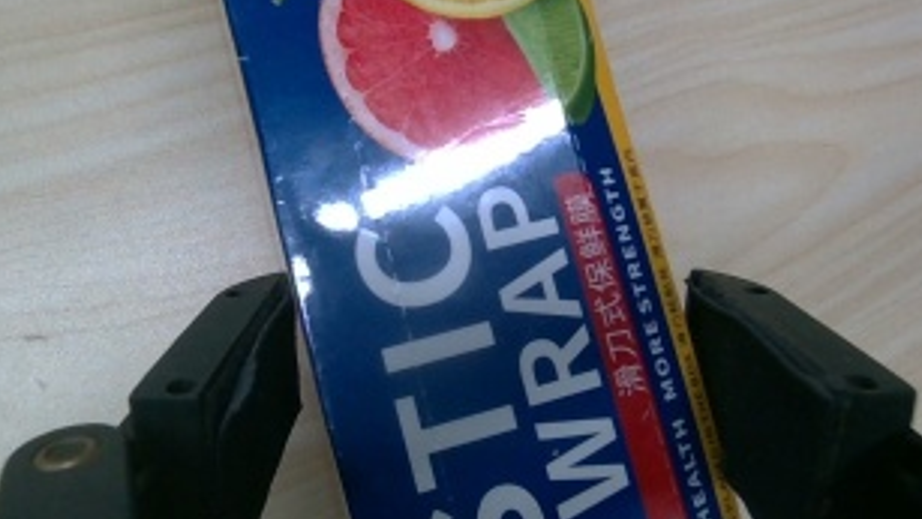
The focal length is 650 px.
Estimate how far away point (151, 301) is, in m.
0.12
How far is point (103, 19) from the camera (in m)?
0.13
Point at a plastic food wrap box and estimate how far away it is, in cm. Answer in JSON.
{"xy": [518, 418], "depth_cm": 7.9}
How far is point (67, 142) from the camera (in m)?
0.12
